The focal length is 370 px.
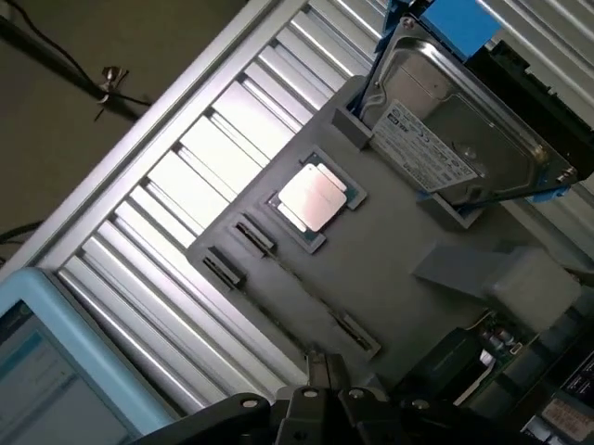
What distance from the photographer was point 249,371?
0.30m

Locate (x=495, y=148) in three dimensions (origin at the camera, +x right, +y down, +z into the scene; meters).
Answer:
(0.091, -0.036, 0.165)

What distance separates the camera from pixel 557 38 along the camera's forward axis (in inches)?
12.00

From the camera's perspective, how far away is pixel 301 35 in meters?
0.31

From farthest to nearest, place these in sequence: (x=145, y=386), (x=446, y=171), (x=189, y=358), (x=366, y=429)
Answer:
(x=189, y=358)
(x=145, y=386)
(x=446, y=171)
(x=366, y=429)

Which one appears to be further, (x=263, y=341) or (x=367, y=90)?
(x=263, y=341)

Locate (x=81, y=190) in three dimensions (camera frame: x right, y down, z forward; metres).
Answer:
(-0.180, -0.030, 0.303)

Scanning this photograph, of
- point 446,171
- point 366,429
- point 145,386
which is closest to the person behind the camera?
point 366,429

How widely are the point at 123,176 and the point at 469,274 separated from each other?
0.891 feet

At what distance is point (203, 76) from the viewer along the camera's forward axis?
307 millimetres

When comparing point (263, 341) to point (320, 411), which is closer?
point (320, 411)

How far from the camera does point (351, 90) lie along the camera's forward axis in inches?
11.65

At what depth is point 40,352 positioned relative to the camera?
0.887 ft

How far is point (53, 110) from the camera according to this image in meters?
1.02

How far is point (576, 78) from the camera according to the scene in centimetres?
30.3

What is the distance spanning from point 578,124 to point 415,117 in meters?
0.07

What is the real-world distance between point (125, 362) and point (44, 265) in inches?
4.40

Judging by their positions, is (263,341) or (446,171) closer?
(446,171)

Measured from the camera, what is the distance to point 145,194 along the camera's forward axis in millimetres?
305

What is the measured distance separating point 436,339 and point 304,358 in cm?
10.6

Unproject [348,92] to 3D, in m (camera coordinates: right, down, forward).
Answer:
(0.042, -0.110, 0.296)

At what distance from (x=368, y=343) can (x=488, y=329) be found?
0.267 ft

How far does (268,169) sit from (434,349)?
0.19 meters
